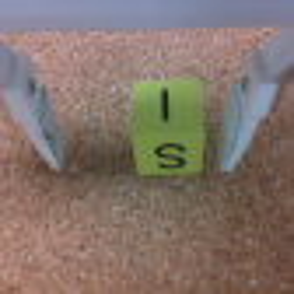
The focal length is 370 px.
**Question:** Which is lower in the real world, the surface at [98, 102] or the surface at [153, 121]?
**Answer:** the surface at [98, 102]

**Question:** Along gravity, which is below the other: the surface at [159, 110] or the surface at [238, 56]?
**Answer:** the surface at [238, 56]

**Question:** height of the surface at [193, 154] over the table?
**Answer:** 1.8 cm

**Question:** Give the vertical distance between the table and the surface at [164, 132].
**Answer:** 3.5 cm

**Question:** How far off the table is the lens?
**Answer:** 16.7 cm

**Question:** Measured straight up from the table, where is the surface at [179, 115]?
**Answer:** 3.5 cm

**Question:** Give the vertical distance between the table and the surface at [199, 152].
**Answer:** 1.9 cm

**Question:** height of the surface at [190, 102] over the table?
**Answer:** 3.6 cm

